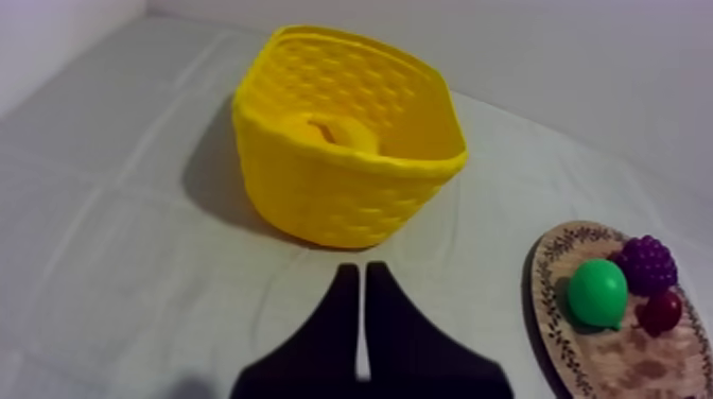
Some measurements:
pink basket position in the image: not found
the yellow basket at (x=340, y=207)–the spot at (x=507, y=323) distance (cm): 19.5
